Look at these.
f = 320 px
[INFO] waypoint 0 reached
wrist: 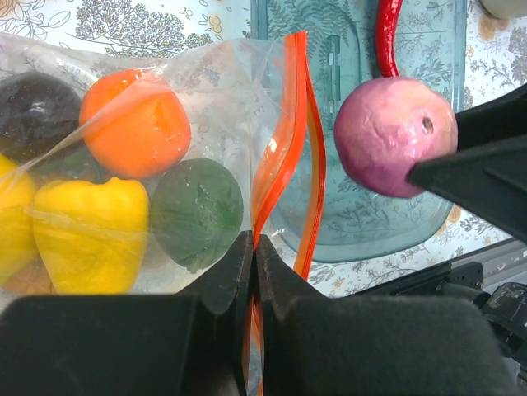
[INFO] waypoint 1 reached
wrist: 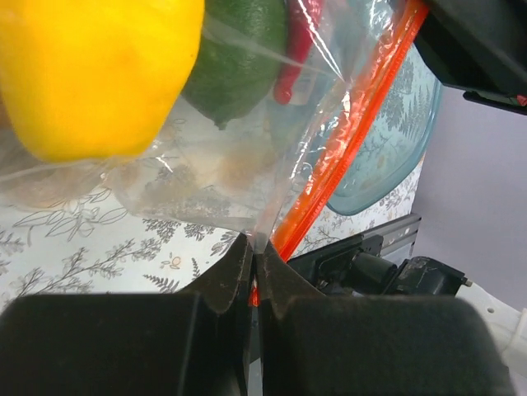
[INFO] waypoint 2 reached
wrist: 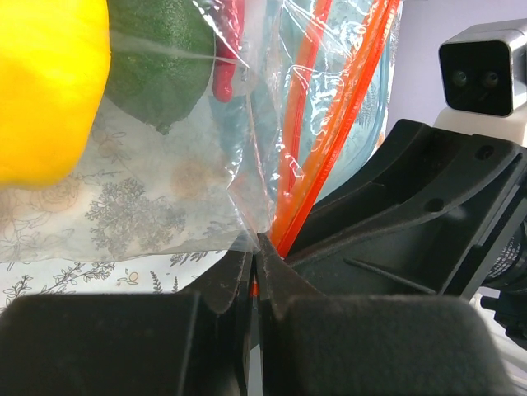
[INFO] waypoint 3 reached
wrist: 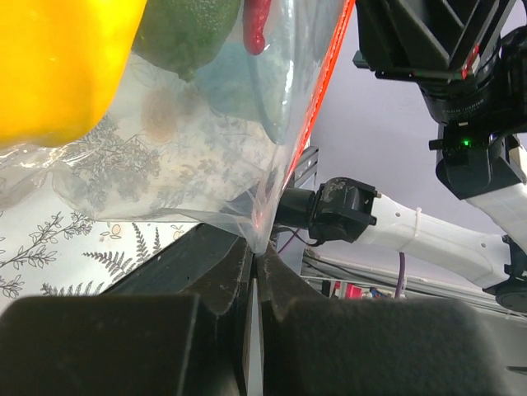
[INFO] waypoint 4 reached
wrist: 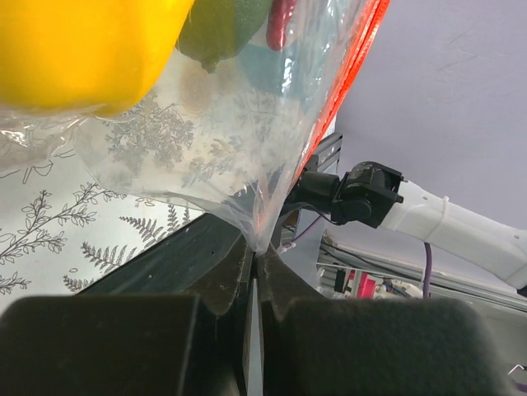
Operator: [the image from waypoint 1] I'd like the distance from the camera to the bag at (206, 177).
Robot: 25.9 cm from the camera.
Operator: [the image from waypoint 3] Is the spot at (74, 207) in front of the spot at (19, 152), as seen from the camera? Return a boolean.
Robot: False
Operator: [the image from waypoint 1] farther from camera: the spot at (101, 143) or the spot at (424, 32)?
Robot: It would be the spot at (424, 32).
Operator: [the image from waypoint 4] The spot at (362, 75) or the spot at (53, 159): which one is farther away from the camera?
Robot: Farther: the spot at (362, 75)
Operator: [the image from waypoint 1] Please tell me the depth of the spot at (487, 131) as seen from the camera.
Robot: The depth is 58.2 cm.
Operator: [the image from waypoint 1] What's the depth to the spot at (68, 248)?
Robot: Looks like 19.7 cm.
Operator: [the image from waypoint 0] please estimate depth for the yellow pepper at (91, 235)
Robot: Maybe 21.0 cm.
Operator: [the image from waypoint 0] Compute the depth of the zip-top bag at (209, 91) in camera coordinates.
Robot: About 31.5 cm.
